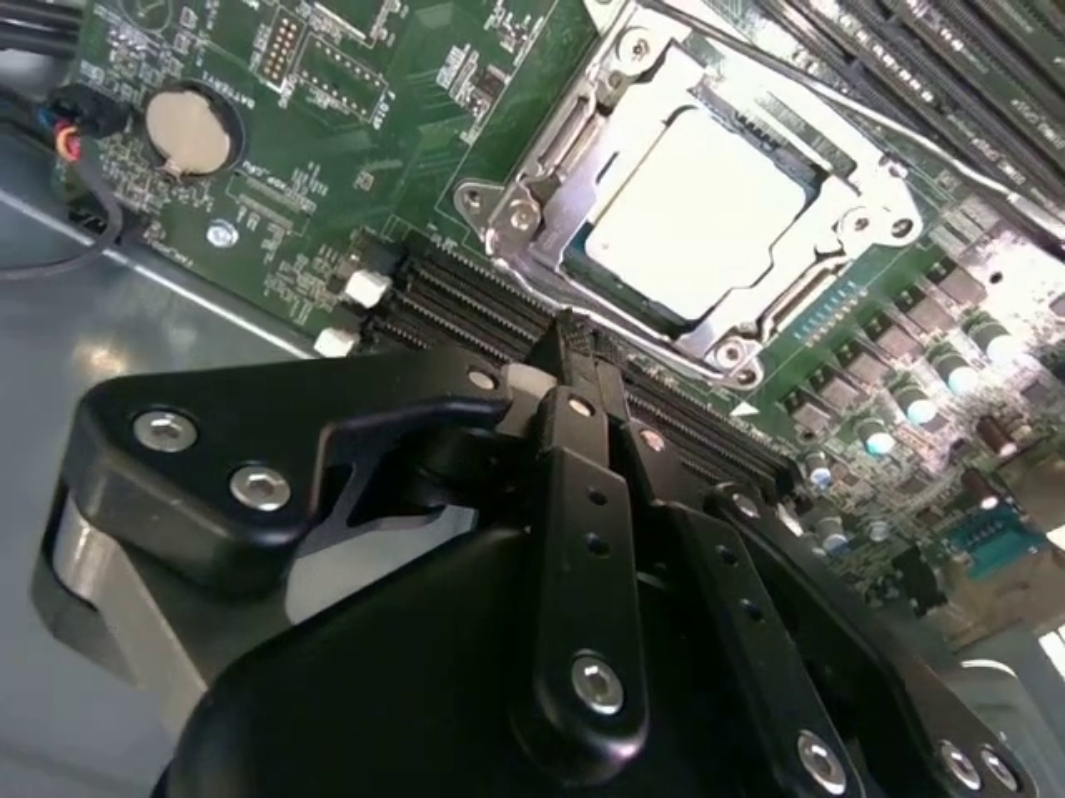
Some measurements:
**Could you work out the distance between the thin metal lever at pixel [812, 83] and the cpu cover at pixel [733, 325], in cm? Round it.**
Close to 6 cm.

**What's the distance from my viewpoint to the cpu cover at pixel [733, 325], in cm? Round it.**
Somewhere near 18 cm.

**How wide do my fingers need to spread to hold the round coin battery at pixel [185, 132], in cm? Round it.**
About 2 cm across.

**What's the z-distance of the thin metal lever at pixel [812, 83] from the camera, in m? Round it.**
Its depth is about 0.15 m.

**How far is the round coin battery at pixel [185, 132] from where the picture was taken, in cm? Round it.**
Its depth is about 16 cm.

